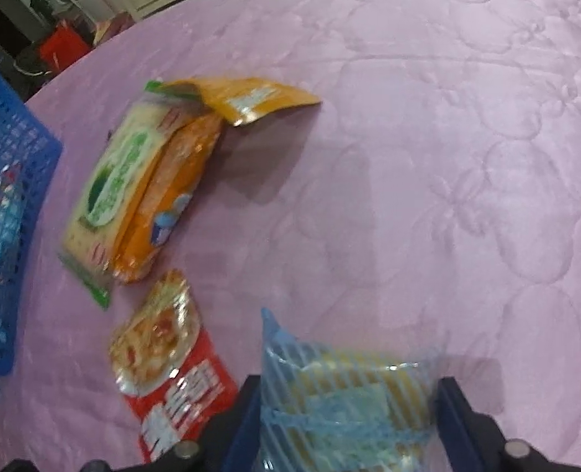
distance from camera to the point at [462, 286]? 4.7 inches
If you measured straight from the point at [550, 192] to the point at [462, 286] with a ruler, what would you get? 2.6 inches
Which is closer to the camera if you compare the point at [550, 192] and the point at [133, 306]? the point at [550, 192]
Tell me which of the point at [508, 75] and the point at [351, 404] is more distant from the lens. the point at [508, 75]
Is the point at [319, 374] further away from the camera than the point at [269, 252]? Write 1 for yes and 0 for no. 0
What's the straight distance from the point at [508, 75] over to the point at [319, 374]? 7.5 inches
